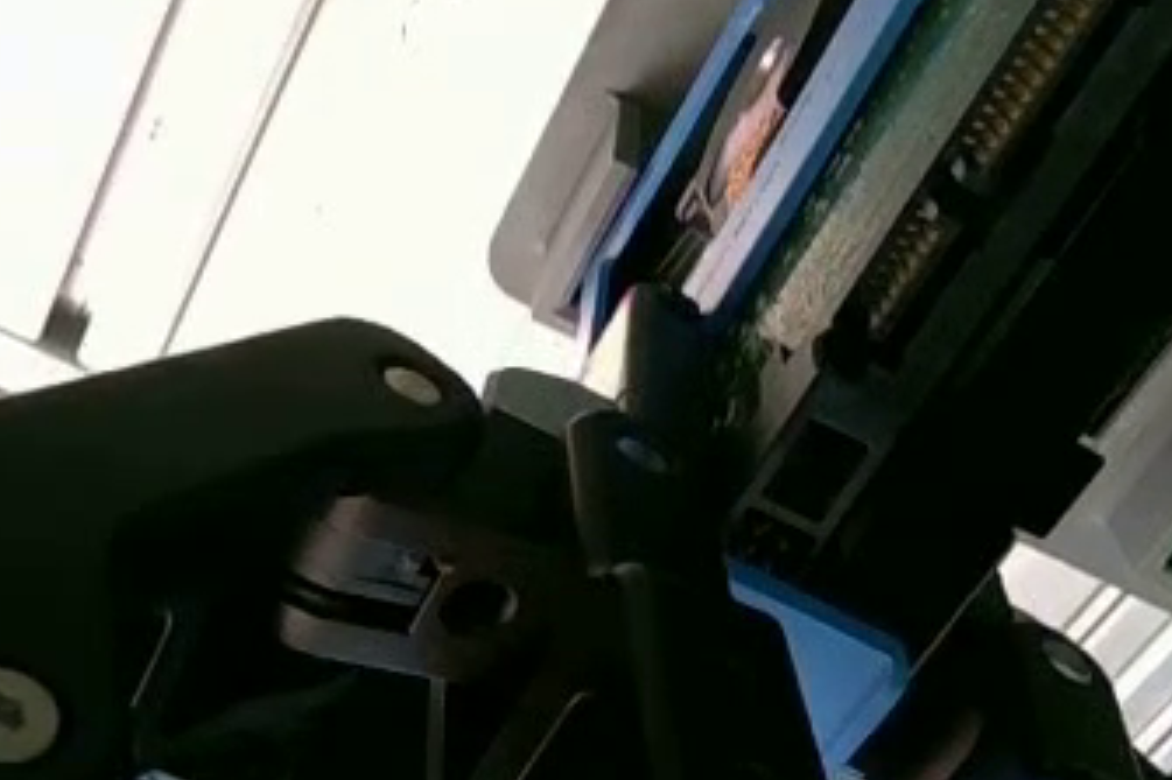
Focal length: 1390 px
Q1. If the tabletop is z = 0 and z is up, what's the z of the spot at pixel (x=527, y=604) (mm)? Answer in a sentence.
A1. Relative to the tabletop, the height of the spot at pixel (x=527, y=604) is 184 millimeters.

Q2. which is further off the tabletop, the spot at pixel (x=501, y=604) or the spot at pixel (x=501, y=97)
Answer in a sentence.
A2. Of the spot at pixel (x=501, y=604) and the spot at pixel (x=501, y=97), the spot at pixel (x=501, y=604) is higher.

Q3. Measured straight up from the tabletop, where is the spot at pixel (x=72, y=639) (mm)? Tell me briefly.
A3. The spot at pixel (x=72, y=639) is 212 millimeters above the tabletop.

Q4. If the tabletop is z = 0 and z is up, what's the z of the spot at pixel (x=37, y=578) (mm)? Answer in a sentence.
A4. Relative to the tabletop, the height of the spot at pixel (x=37, y=578) is 208 millimeters.

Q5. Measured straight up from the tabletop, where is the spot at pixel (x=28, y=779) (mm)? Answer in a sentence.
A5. Relative to the tabletop, the height of the spot at pixel (x=28, y=779) is 222 millimeters.

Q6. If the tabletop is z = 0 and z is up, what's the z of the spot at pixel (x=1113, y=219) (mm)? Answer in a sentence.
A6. Measured up from the tabletop, the spot at pixel (x=1113, y=219) is at 167 millimeters.

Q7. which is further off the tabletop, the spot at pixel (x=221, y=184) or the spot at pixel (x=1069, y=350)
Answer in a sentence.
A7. Of the spot at pixel (x=221, y=184) and the spot at pixel (x=1069, y=350), the spot at pixel (x=1069, y=350) is higher.

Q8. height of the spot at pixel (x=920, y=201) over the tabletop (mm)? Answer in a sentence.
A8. Measured up from the tabletop, the spot at pixel (x=920, y=201) is at 163 millimeters.

